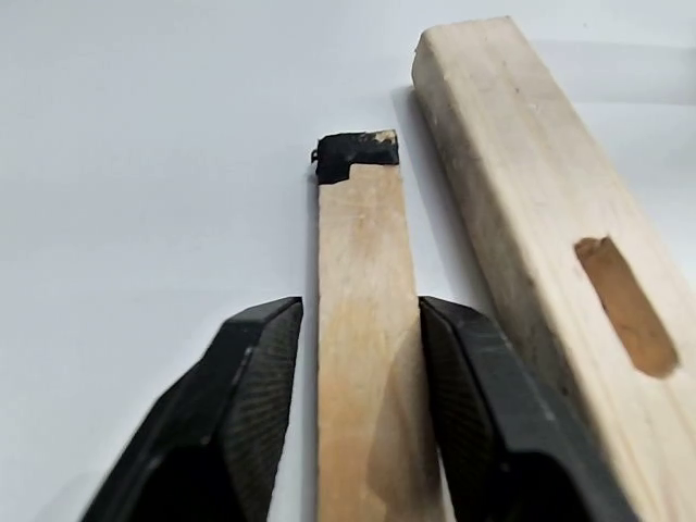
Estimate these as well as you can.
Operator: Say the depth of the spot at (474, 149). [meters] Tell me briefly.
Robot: Maybe 0.110 metres.
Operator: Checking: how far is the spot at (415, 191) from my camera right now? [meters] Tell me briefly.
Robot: Somewhere near 0.131 metres.
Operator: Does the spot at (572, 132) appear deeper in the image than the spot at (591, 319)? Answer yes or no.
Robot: yes
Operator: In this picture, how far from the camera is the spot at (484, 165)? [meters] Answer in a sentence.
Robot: It's about 0.106 metres away.
